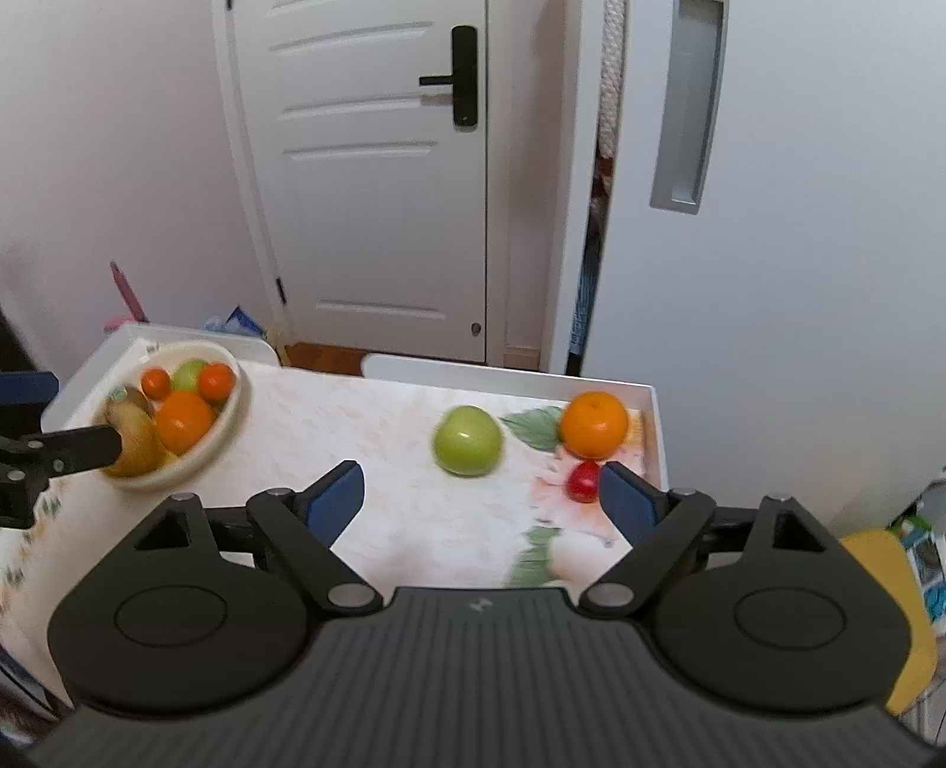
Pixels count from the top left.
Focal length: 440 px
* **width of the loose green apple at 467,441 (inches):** 2
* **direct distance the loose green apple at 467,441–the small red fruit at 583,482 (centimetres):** 9
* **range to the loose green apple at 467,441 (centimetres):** 32
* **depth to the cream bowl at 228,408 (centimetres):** 35
